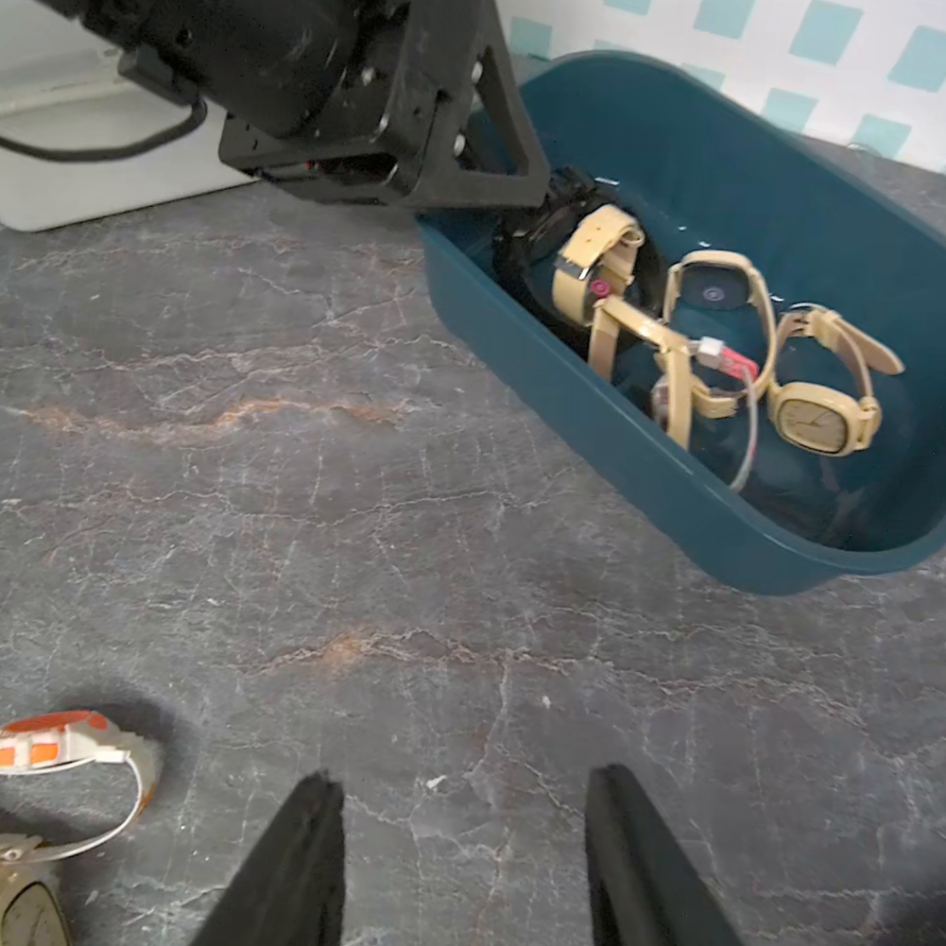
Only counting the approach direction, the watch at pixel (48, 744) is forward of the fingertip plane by 0.07 m.
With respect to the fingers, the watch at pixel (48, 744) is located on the left.
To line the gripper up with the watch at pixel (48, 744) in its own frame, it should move 0.13 m to the left and 0.07 m down.
